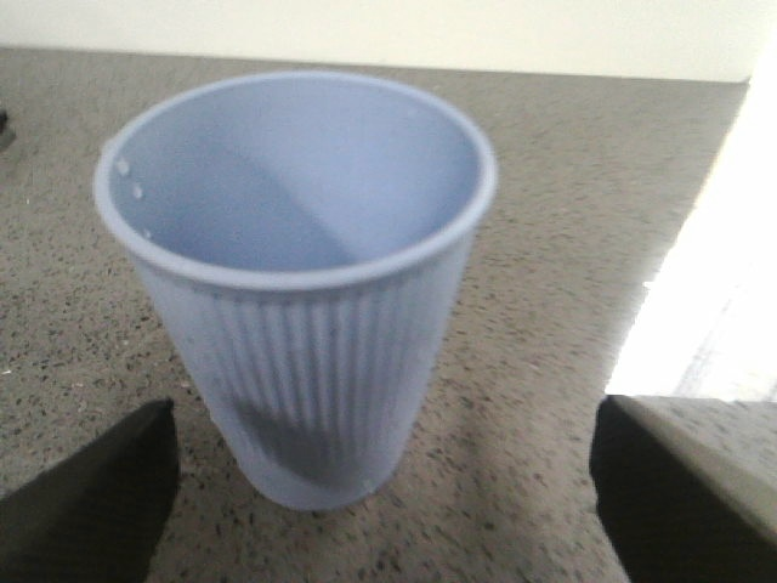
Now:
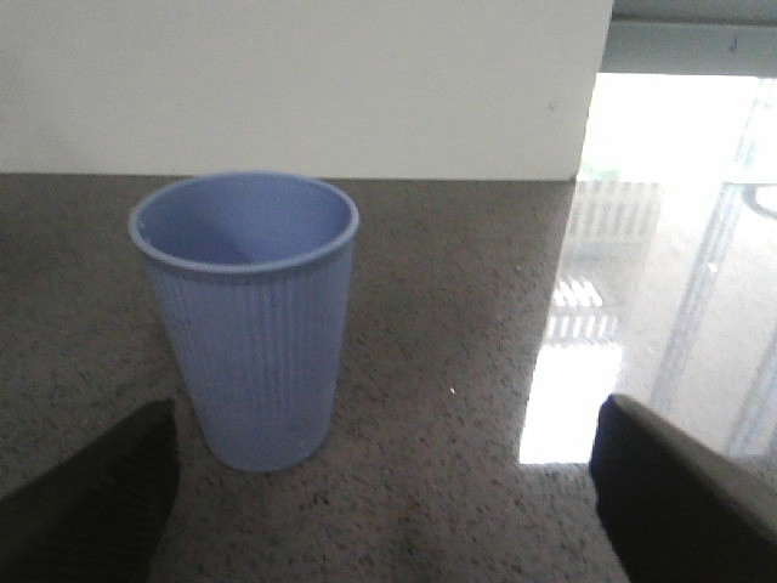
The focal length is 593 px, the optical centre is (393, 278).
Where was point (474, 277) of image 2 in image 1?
[611, 221]
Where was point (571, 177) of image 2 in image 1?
[743, 80]
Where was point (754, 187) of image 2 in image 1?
out of view
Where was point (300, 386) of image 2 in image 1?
[368, 426]
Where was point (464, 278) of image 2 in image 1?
[598, 222]
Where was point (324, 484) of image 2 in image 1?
[396, 539]
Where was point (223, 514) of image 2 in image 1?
[255, 574]
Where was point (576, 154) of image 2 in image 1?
[760, 47]
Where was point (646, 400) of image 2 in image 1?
out of view
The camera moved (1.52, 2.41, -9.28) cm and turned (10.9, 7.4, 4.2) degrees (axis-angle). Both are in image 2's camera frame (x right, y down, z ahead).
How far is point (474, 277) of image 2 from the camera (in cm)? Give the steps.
In image 1: (611, 221)
Lens distortion: small
Without the rotation = (611, 221) rotated by (-10.9, -7.4, -4.2) degrees = (527, 322)
Parallax in x = 527 − 474 = 53 px
Pixels from centre = 527 − 393 = 134 px
Depth = (focal length × move right − pixels from centre × move ahead) / parallax = (593 × 1.52 − 134 × (-9.28)) / 53 = (901.36 − (-1243.52)) / 53 = 2144.88 / 53 = 40.5 cm
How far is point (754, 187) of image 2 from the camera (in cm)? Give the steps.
In image 1: out of view, so can't triangulate
Estimated depth ≈ 56.9 cm
